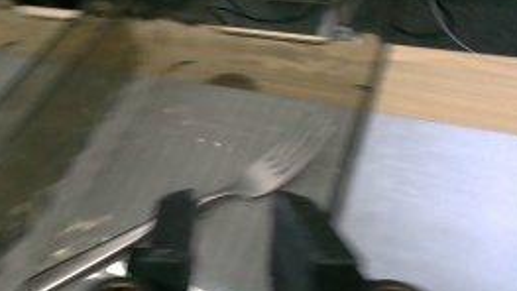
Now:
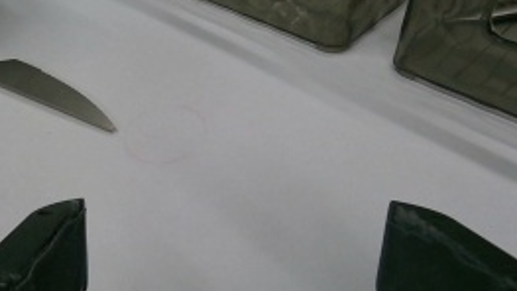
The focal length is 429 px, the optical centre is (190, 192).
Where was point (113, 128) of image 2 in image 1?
out of view
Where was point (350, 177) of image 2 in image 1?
out of view
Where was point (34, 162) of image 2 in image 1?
out of view
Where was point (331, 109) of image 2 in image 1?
out of view
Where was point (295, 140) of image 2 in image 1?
out of view
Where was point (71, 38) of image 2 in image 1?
out of view
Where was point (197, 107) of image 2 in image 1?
out of view
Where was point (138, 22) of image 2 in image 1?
out of view
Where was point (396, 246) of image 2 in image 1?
on the gripper
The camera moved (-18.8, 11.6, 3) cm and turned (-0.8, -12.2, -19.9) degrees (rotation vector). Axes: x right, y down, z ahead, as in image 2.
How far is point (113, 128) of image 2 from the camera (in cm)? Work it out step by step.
In image 1: out of view, so can't triangulate
Depth by eye ≈ 20.9 cm
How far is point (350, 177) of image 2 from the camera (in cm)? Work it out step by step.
In image 1: out of view, so can't triangulate
Depth by eye ≈ 17.0 cm
